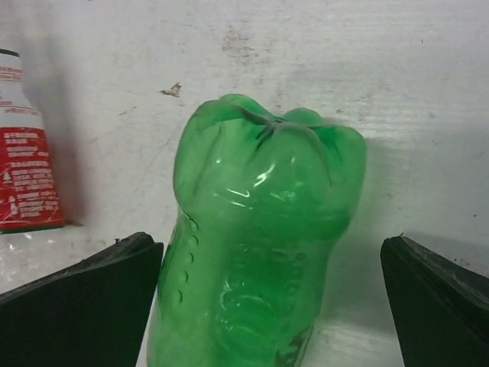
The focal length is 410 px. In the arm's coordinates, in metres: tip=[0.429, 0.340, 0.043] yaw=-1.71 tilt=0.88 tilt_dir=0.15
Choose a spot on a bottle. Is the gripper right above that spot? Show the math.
Bottle: pixel (268, 169)
Going straight down, the gripper lands at: (270, 241)
Error right in the picture ≈ 0.012 m
Error up in the picture ≈ 0.026 m
Picture right, in the arm's axes = (cos(yaw), sin(yaw)) = (cos(-1.71), sin(-1.71)) = (-0.139, -0.990)
Picture up, in the arm's axes = (-sin(yaw), cos(yaw)) = (0.990, -0.139)
Move = error right · picture right + error up · picture up = 0.012 · (-0.139, -0.990) + 0.026 · (0.990, -0.139) = (0.024, -0.015) m
Goal = tip + move = (0.429, 0.340) + (0.024, -0.015) = (0.453, 0.325) m
Distance to move = √(0.024² + (-0.015)²) = 0.028 m
Lined up (within 0.02 m)? 0.028 ≥ 0.02, so no
